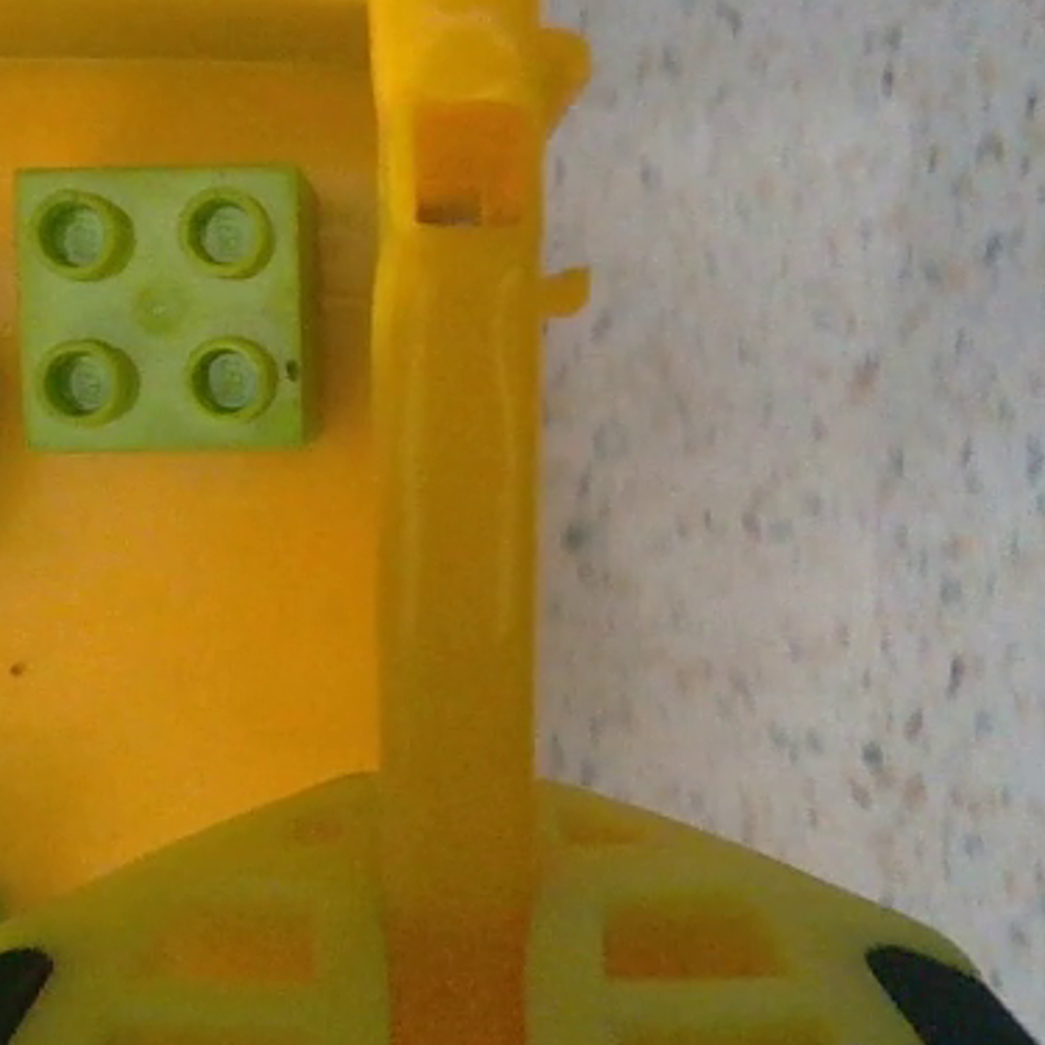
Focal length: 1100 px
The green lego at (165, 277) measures 3.2 cm across.
